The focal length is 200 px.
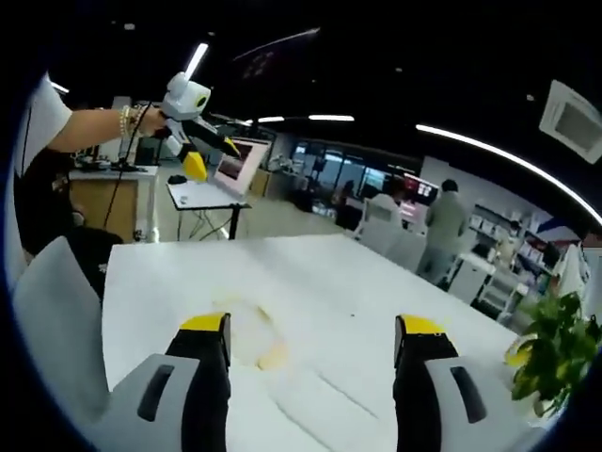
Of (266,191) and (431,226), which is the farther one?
(266,191)

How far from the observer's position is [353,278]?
2.380 ft

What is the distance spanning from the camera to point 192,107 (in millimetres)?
251

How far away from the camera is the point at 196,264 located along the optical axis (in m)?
0.508

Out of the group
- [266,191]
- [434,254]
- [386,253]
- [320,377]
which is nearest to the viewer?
[320,377]

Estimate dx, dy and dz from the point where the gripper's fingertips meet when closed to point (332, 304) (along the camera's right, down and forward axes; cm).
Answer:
(5.6, 15.9, 40.9)

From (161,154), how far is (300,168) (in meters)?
3.837

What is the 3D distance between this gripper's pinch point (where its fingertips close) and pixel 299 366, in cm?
27.3

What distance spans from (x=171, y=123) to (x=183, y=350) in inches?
13.32

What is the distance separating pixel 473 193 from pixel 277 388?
563.0 centimetres

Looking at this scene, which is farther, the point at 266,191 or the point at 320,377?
the point at 266,191

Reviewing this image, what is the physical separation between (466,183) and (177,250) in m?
5.741

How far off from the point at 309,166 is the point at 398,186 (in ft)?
10.929

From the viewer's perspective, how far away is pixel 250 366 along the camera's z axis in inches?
10.95

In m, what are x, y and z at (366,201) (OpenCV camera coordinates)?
(0.719, -0.351, 2.407)

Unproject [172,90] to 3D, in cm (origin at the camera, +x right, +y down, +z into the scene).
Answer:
(-22.3, -22.7, 20.9)

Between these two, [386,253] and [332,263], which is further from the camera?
[386,253]

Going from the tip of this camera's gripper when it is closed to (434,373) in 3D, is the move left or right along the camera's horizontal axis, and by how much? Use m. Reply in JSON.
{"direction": "right", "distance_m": 0.034}

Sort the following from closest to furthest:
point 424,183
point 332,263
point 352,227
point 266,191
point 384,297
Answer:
point 384,297 < point 332,263 < point 424,183 < point 352,227 < point 266,191

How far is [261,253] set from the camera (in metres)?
0.707

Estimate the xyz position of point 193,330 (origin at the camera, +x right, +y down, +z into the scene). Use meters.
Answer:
(-0.060, 0.053, 0.082)

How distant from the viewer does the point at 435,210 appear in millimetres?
2091

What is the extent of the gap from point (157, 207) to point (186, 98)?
10.159 ft

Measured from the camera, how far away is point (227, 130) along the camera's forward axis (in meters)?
4.609

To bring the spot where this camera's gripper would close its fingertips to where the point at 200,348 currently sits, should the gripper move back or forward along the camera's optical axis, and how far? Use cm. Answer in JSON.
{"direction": "back", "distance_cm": 5.9}

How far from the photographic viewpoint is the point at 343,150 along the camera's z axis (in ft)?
16.003

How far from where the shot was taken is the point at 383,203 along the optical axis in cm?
220.1
